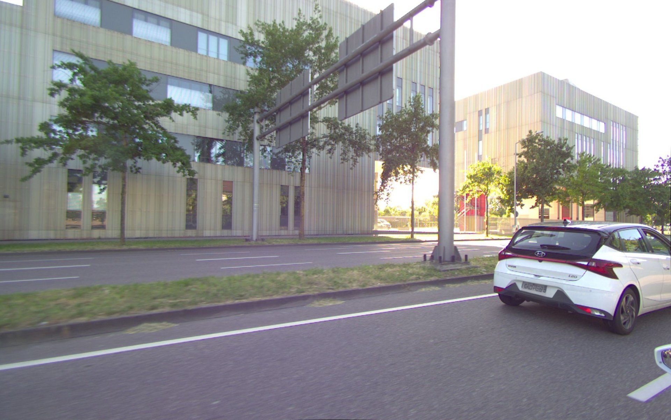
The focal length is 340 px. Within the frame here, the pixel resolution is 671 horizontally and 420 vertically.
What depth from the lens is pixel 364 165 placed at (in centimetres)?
3411

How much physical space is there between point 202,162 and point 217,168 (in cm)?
112

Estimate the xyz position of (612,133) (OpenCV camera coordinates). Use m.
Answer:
(52.70, -14.60, 66.12)

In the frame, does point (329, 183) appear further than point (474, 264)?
Yes

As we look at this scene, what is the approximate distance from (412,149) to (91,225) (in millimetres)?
23151

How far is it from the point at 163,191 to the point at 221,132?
601cm

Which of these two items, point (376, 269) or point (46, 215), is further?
point (46, 215)

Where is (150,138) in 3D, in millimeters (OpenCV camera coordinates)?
(-9419, -3602, 17313)

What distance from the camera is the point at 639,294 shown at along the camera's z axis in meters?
4.86

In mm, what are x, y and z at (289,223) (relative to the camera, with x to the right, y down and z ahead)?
(-4225, 925, 29673)

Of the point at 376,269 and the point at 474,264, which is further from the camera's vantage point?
the point at 376,269

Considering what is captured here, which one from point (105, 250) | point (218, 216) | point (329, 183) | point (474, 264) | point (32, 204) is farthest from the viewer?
point (329, 183)

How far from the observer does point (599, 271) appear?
4282 millimetres

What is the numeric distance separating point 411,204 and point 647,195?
162 ft

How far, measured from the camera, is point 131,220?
23392 millimetres

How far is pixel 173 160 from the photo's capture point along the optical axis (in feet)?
66.6

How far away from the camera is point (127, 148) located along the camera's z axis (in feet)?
56.1

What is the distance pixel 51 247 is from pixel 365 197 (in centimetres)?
2464

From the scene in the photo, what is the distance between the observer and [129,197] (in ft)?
76.5

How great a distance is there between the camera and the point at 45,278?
23.8 feet

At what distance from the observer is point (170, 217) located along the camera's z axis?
24.7 meters

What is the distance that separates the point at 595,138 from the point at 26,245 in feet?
255

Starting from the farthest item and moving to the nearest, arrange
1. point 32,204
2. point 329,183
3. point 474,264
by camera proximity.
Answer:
point 329,183
point 32,204
point 474,264
